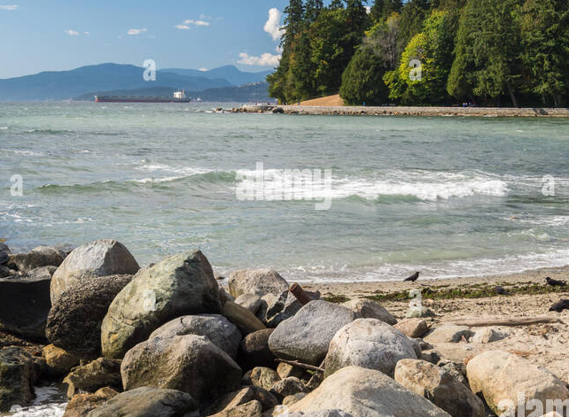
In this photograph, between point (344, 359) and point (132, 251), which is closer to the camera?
point (344, 359)

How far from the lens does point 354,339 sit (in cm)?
696

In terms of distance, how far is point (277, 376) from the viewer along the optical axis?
7431 millimetres

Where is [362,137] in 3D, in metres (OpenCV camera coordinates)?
(6.53, -5.94, 56.40)

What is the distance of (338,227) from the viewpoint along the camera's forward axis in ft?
62.2

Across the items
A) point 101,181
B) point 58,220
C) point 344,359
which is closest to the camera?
point 344,359

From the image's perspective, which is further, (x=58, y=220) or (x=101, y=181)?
(x=101, y=181)

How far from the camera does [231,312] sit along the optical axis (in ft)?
27.7

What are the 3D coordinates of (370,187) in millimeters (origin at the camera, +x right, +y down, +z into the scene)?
(3450, -835, 26682)

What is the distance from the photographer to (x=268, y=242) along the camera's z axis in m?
16.9

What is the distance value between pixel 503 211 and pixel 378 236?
236 inches

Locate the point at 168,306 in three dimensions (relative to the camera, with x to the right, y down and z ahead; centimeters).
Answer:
(-138, 117, 791)

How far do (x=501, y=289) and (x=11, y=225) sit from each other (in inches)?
527

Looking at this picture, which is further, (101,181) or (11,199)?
(101,181)

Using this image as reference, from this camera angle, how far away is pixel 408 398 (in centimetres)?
566

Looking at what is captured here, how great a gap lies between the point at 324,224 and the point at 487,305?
856 cm

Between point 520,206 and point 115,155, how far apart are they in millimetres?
24899

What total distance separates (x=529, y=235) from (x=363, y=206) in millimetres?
6073

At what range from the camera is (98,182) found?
26.8 metres

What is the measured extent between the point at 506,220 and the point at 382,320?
13.1 meters

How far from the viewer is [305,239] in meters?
17.4

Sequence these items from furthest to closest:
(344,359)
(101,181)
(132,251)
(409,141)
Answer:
1. (409,141)
2. (101,181)
3. (132,251)
4. (344,359)

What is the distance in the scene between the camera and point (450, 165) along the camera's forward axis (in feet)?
114
